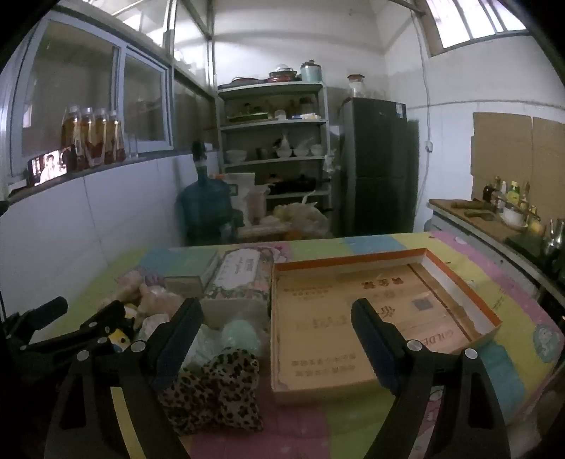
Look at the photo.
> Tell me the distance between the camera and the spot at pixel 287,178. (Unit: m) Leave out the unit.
2.07
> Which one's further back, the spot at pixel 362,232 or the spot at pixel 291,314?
spot at pixel 362,232
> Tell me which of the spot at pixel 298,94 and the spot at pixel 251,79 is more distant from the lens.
spot at pixel 298,94
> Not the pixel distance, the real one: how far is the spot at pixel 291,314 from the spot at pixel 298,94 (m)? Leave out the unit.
2.26
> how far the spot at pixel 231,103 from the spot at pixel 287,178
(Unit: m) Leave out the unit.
1.01
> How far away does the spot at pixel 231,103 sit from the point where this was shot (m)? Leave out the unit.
1.88
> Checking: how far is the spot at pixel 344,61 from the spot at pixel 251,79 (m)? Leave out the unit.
1.11
